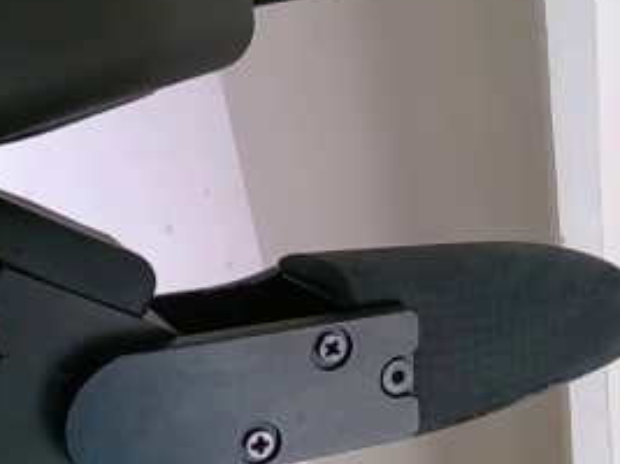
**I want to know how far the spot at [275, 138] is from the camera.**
70.4 centimetres

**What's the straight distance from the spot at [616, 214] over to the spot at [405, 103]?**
17.4 centimetres

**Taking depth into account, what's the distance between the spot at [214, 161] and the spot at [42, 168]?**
25.9 centimetres

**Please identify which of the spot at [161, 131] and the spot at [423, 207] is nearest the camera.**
the spot at [161, 131]

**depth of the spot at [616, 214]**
69.9 centimetres

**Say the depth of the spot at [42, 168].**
40.2 centimetres

